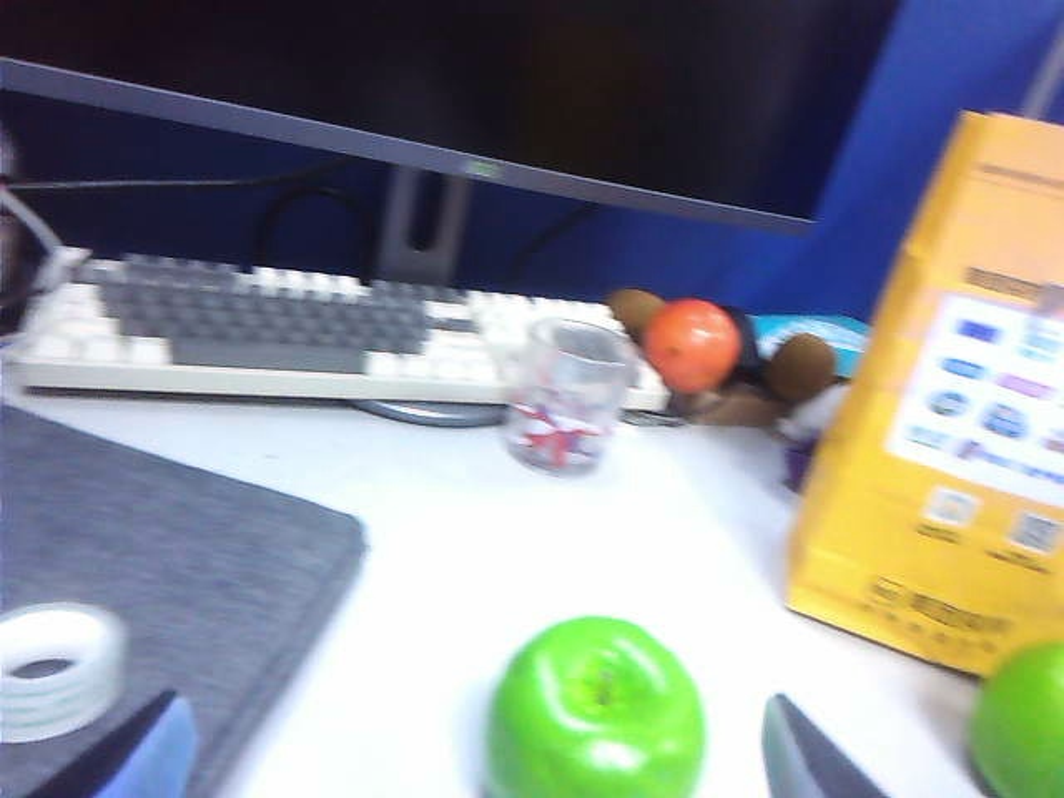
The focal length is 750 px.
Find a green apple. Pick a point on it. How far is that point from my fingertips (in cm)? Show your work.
Where the fingertips would meet: pixel (472, 703), depth ≈ 9.5 cm
Green apple: pixel (597, 710), depth ≈ 24.7 cm
Forward = object depth - fingertip depth = 24.7 - 9.5 = 15.2 cm
Right of the fingertips ≈ 2.6 cm
Down from the fingertips ≈ 6.3 cm
Straight-line distance = √(forward² + right² + down²) = √(15.2² + 2.6² + 6.3²) = 16.7 cm
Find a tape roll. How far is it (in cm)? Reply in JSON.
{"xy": [59, 670], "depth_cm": 25.3}
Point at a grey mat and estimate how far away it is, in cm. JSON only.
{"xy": [152, 567], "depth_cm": 31.4}
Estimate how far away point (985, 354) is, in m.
0.352
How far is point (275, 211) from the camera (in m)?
0.610
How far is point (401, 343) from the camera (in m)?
0.545
